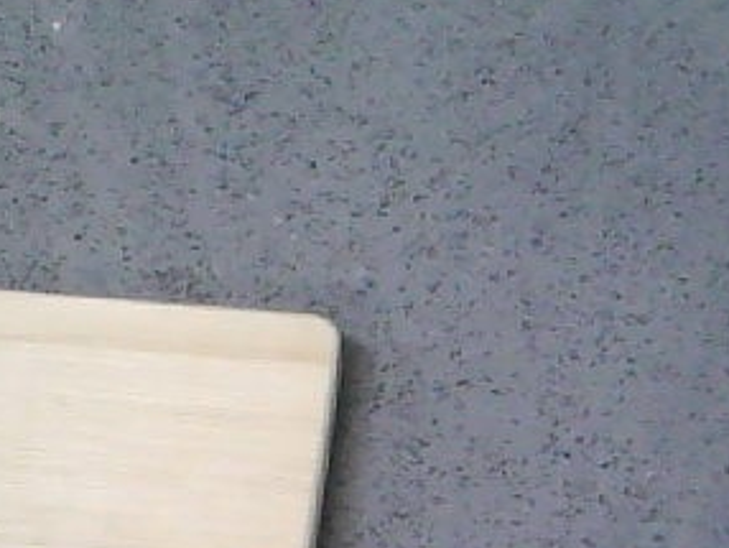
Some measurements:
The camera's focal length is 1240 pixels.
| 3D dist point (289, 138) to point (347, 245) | 5.1cm |
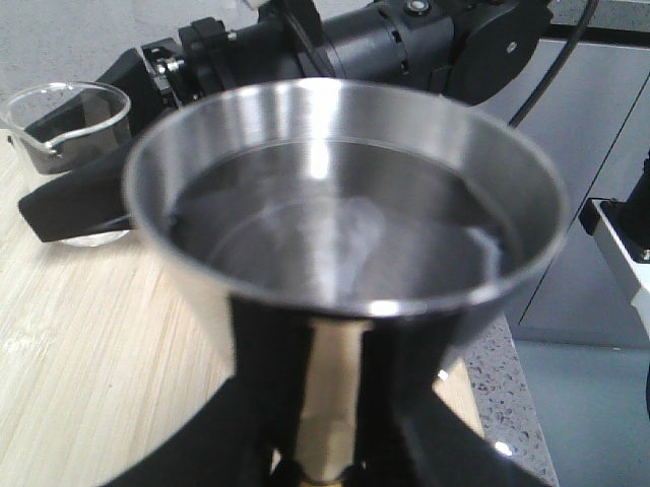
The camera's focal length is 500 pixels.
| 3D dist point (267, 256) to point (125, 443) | 11.0cm |
